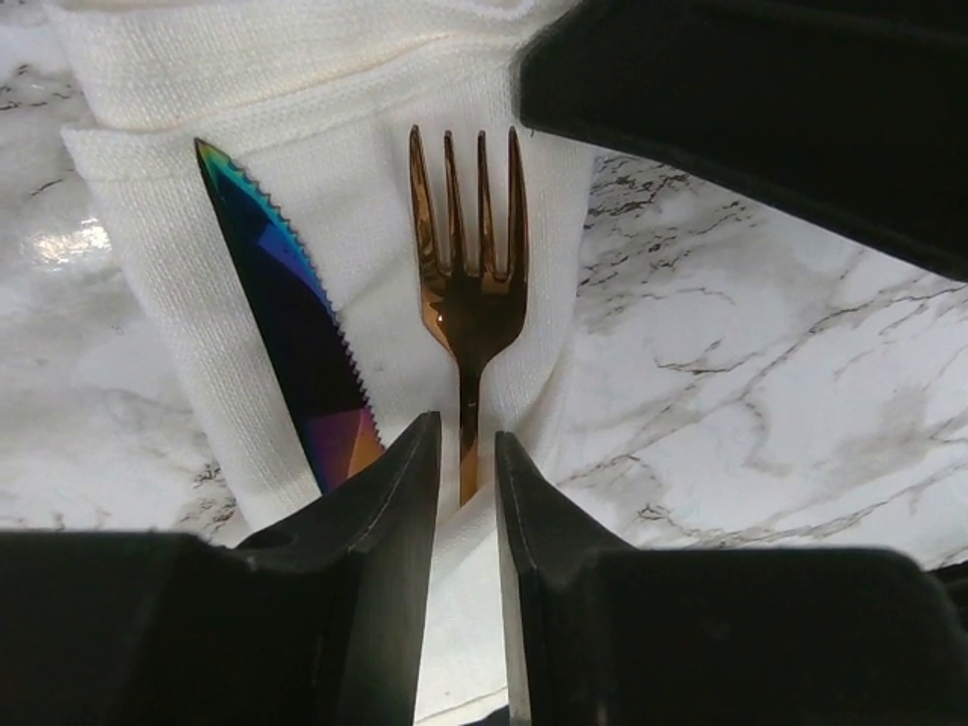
To bring the tool in line with the purple-blue serrated utensil located at (289, 324), nudge it left.
The distance separating the copper-gold fork located at (471, 289) from the fingertips is 4 cm.
Measured against the claw, the cream napkin located at (380, 91) lies left.
Moving straight along its axis, the tool tip reaches the level of the cream napkin located at (380, 91) after 3 cm.
